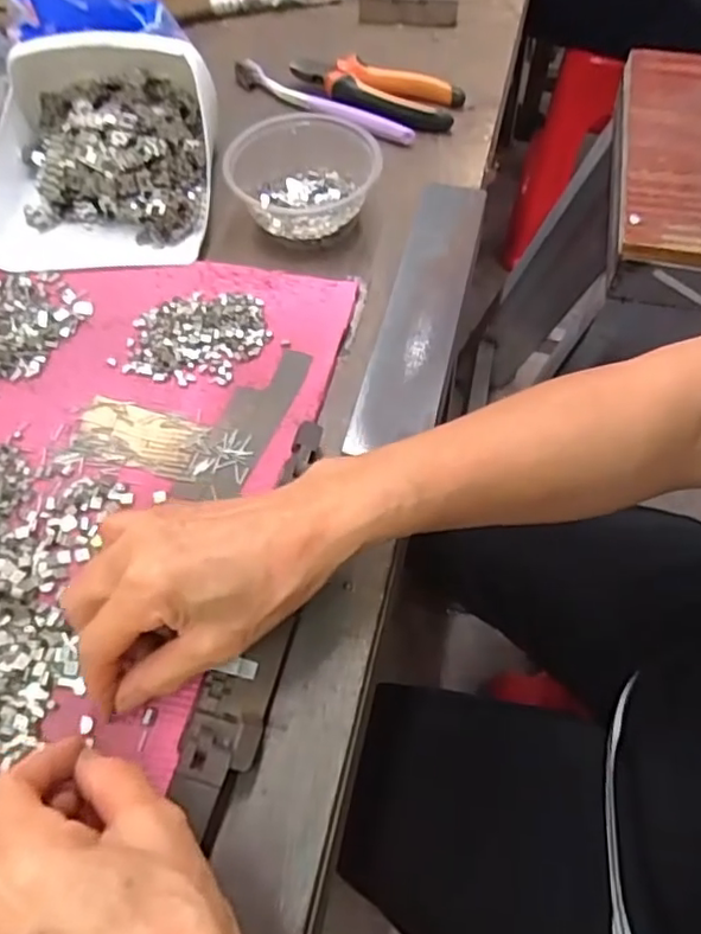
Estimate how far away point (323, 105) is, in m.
0.59
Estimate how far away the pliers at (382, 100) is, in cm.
59.4
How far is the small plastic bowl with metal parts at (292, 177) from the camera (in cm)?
50.3
